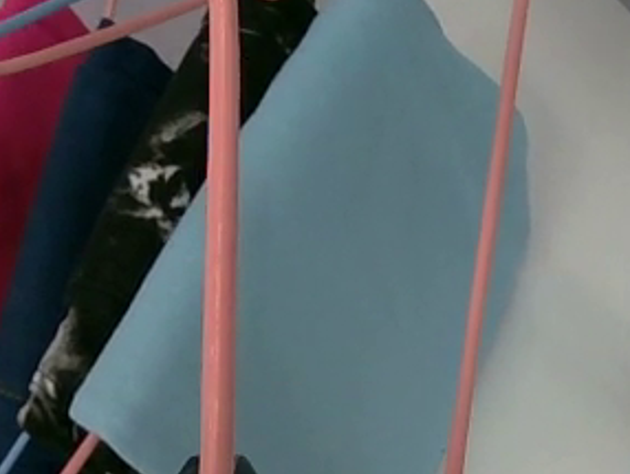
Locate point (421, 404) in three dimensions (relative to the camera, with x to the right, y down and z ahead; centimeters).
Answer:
(5.9, 9.3, 47.7)

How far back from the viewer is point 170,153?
0.373 metres

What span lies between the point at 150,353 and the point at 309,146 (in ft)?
0.370

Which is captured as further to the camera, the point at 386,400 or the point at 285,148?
the point at 386,400

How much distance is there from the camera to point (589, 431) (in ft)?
1.700

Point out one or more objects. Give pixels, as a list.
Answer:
- empty pink hanger (219, 212)

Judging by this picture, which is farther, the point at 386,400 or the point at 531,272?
the point at 531,272

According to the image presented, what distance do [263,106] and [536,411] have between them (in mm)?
277

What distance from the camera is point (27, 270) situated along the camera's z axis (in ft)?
1.316

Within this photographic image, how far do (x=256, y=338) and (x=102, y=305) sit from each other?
65 mm

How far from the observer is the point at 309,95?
1.222ft

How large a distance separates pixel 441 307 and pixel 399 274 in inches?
2.02

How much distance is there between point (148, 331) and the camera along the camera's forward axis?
12.36 inches

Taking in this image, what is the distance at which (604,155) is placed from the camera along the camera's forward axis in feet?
2.004

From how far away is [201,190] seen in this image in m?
0.353

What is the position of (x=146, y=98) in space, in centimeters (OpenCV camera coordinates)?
(-8.3, -6.7, 42.7)

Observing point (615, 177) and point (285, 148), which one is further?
point (615, 177)

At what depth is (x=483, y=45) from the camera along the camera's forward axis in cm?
69.8
